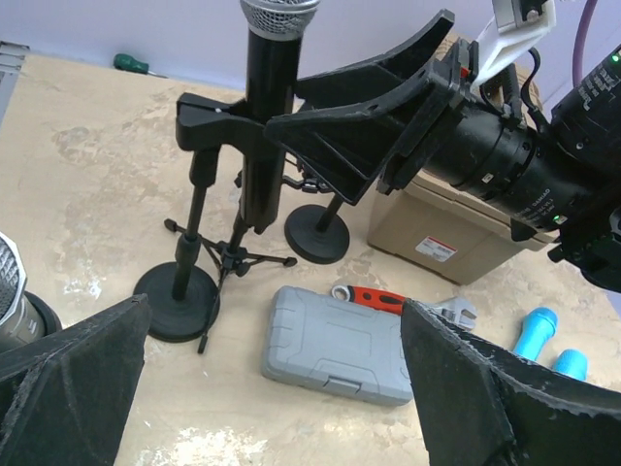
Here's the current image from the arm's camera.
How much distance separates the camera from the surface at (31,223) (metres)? The surface at (31,223) sits about 0.526 metres away.
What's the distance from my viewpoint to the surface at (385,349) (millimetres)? 547 millimetres or so.
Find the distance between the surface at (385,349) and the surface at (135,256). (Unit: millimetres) roughly 355 millimetres
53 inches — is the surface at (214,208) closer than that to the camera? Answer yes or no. Yes.
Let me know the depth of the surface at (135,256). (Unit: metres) Depth: 0.551 metres.
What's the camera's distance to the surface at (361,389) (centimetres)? Roughly 51.2 centimetres.
